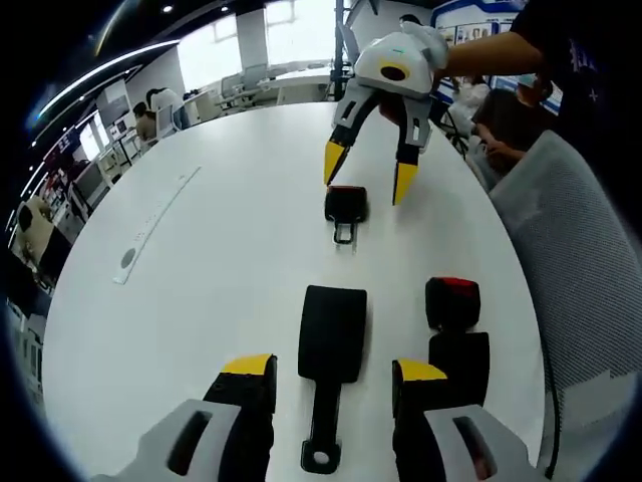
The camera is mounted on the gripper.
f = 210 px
Estimate the distance between the camera and the surface at column 172, row 354. Round it. Tell me briefly. Answer: Maybe 6 inches.
How far back from the lens is the surface at column 279, row 222? Round it. Answer in a sentence. Answer: It's about 10 inches away.
Can you tell how far the surface at column 435, row 183 is from the camera? Round it. Tell me briefly. Answer: Maybe 12 inches.
Report the point-to-point distance between the surface at column 414, row 127 and the surface at column 435, row 183. Round it. Tell me briefly. Answer: Roughly 5 inches.
What's the depth to the surface at column 350, row 170? Round it. Tell me briefly. Answer: Looks like 12 inches.
need distance the surface at column 172, row 354 to the surface at column 279, row 222
Round it. Tell me briefly. Answer: Best guess: 8 inches.
Is the surface at column 157, row 240 set back farther from the camera than the surface at column 396, row 306? Answer yes or no. Answer: Yes.
What's the distance to the surface at column 414, row 127 from the camera position? Round it. Tell me briefly. Answer: Approximately 7 inches.
